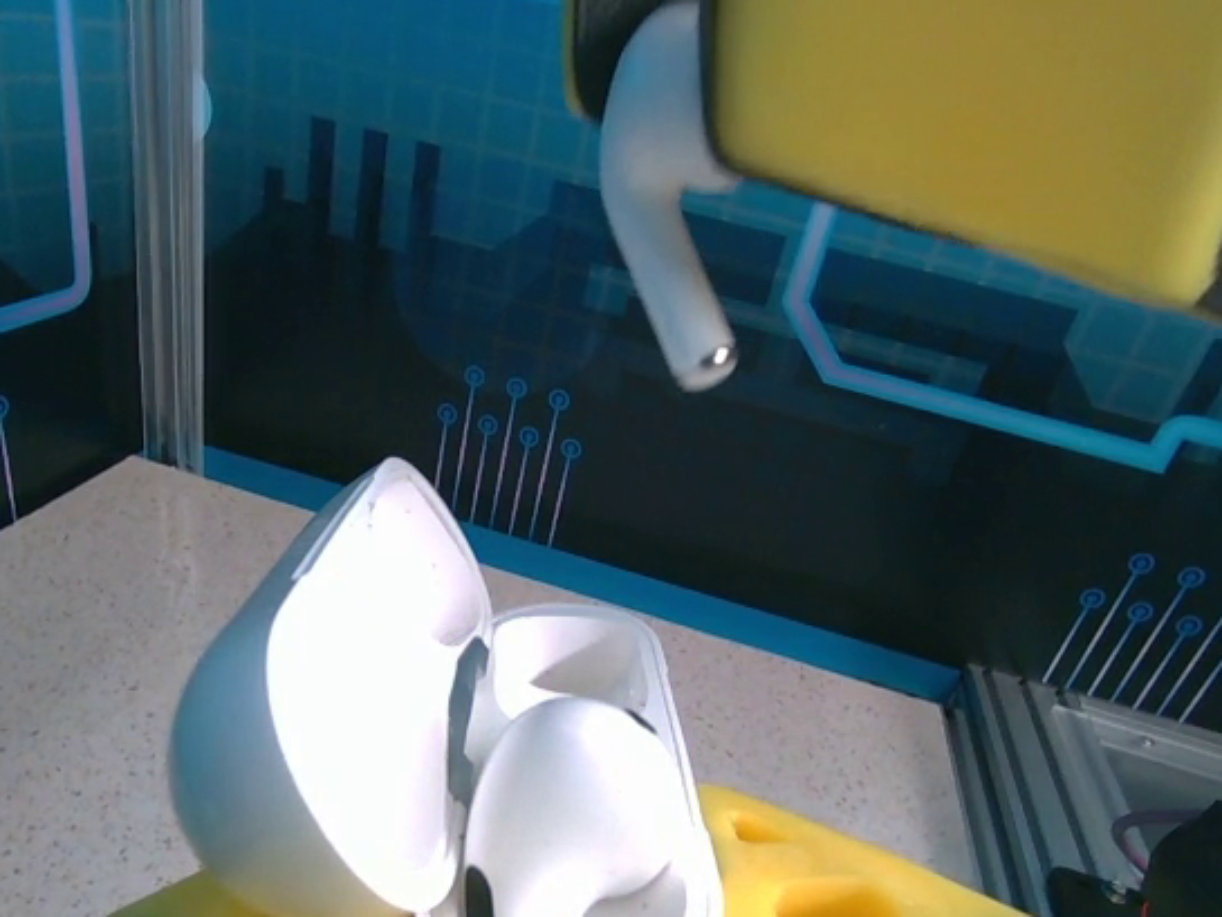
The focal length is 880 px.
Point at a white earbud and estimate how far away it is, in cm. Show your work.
Location: (579, 803)
Opposite edges: (473, 795), (658, 876)
Apparent size = √((658 - 473)² + (876 - 795)²) = 202 px
Real size ≈ 1.4 cm
Depth = focal length × real size / apparent size = 880 × 1.4 / 202 = 6.1 cm
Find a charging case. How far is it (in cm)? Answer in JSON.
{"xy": [344, 714], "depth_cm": 5.7}
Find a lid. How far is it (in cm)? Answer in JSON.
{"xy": [384, 608], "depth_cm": 7.1}
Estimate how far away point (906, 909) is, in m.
0.063
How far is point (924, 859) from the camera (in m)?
0.527
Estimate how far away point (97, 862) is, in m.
0.425
